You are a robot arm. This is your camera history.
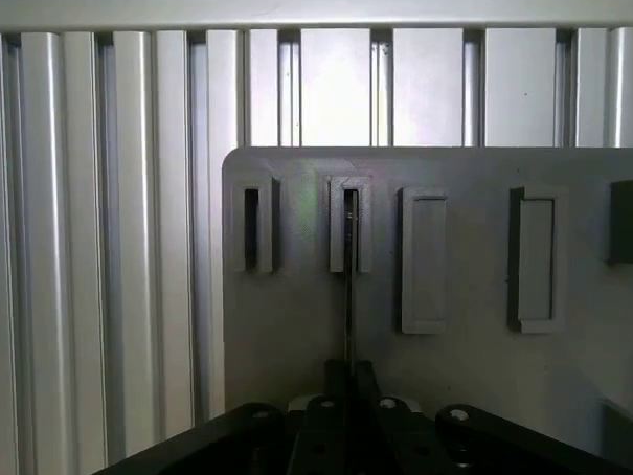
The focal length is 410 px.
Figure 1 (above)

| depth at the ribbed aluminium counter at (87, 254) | 18.0 cm |
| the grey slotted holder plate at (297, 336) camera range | 17.1 cm |
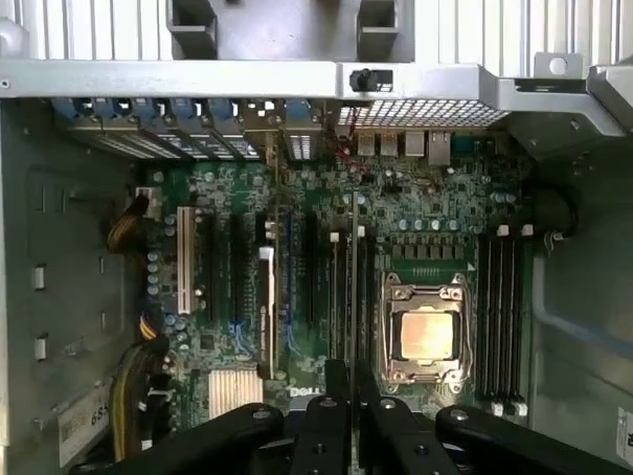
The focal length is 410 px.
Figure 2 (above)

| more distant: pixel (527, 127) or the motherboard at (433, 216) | the motherboard at (433, 216) |
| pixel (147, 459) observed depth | 8.0 cm |
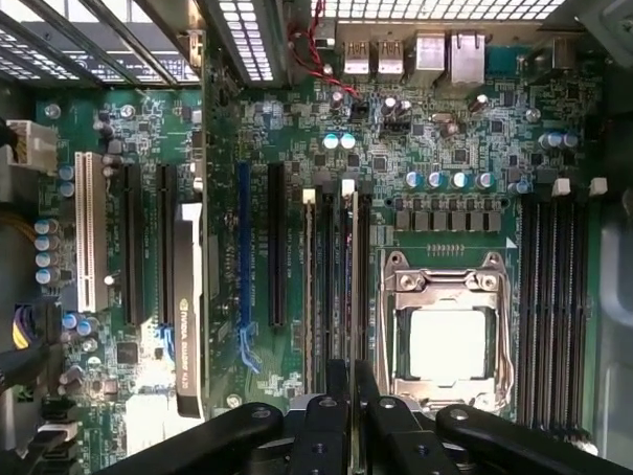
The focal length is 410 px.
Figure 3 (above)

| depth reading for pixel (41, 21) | 15.9 cm |
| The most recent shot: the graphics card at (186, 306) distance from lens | 16.4 cm |
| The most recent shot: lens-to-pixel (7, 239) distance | 21.5 cm |
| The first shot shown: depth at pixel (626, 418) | 15.5 cm |
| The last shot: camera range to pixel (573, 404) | 23.5 cm |
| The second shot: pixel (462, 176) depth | 34.2 cm |
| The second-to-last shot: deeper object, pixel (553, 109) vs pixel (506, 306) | pixel (506, 306) |
